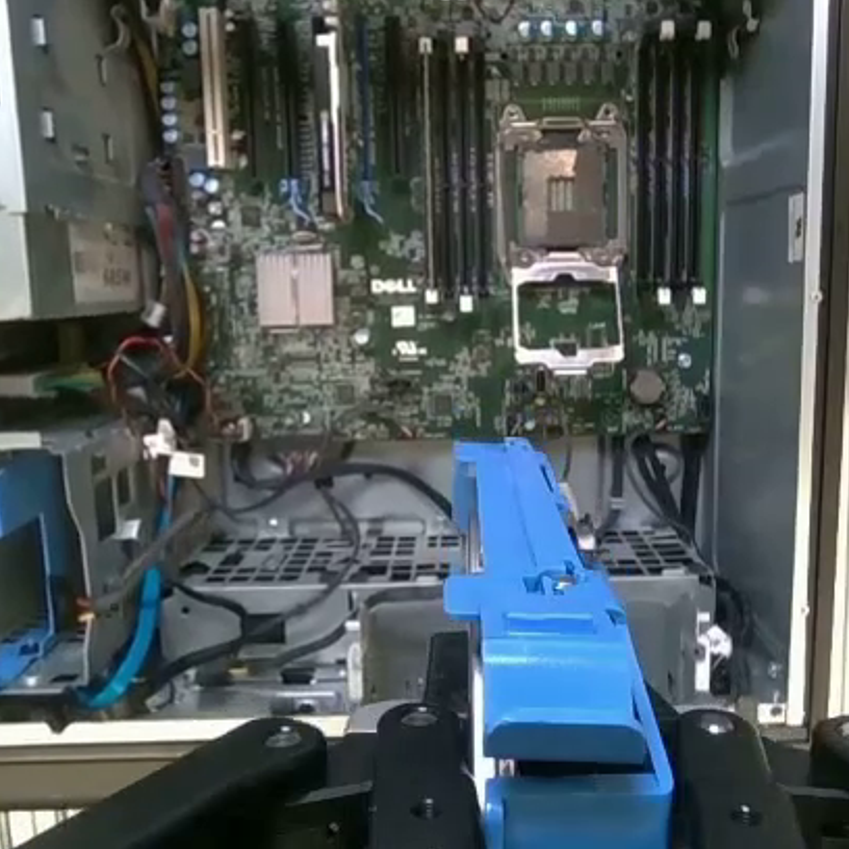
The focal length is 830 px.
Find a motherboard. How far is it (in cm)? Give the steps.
Pixel: (440, 134)
Edges: (182, 180), (714, 169)
Size in pixels = sqrt((714 - 182)**2 + (180 - 169)**2) = 532 px
Physical size ~ 31.3 cm
Distance from the camera = focal length * physical size / size in pixels = 830 * 31.3 / 532 = 48.8 cm
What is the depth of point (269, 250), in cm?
49.1
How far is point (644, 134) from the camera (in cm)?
48.5
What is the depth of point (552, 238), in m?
0.491
